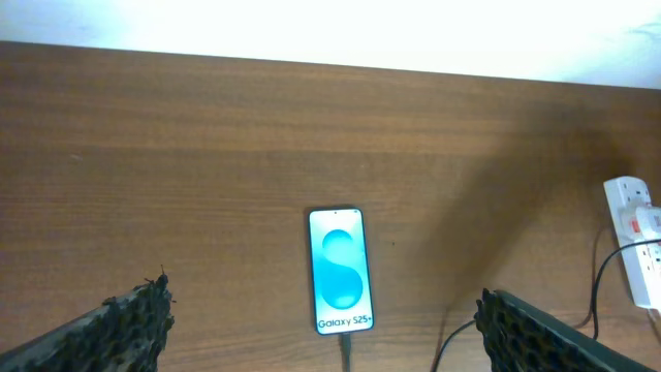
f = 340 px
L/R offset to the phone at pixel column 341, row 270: right 13 millimetres
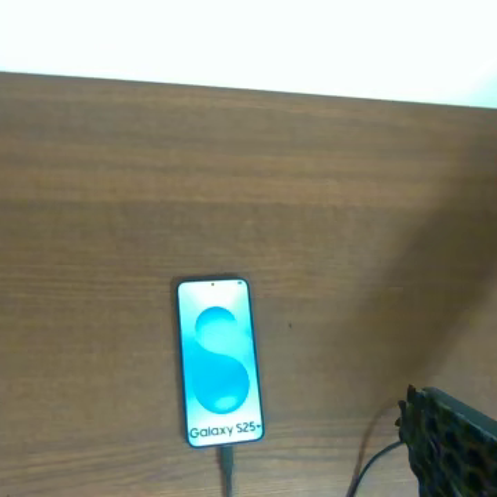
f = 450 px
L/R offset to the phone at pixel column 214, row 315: right 9 millimetres
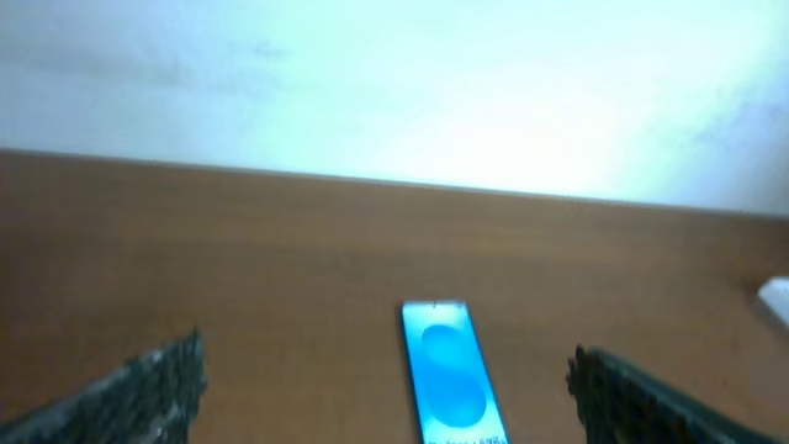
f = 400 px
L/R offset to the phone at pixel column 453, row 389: right 53 millimetres
